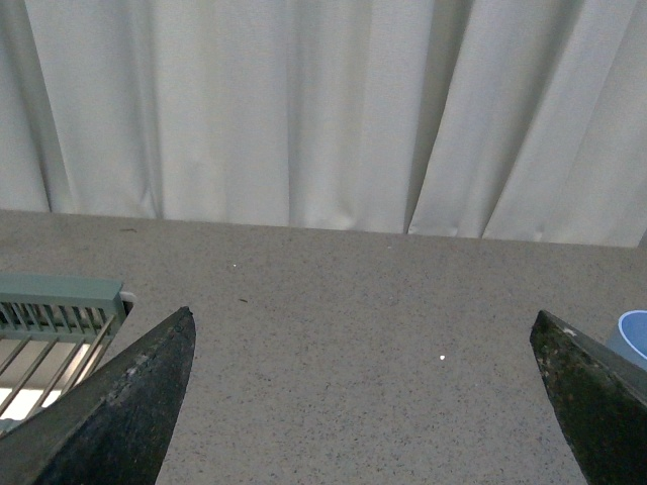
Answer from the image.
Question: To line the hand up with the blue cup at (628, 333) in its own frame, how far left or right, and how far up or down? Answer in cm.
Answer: 27.9 centimetres to the right, then 19.1 centimetres down

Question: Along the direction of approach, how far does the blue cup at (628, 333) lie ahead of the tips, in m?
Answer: 0.207 metres

